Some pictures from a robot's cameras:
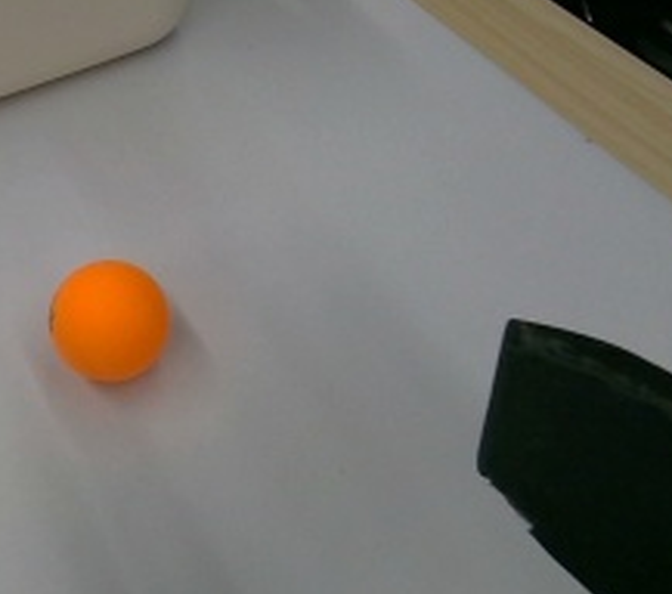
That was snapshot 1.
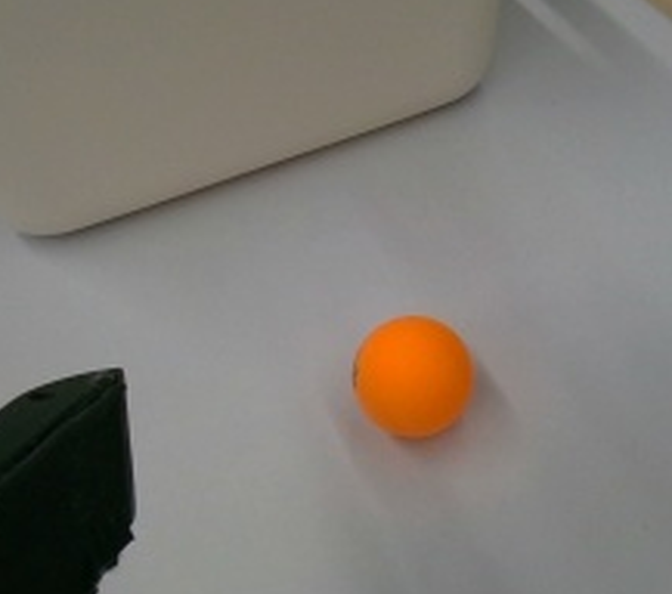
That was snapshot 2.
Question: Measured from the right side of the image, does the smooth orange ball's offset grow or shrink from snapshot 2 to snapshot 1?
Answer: Grow

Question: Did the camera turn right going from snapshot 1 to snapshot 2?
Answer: No

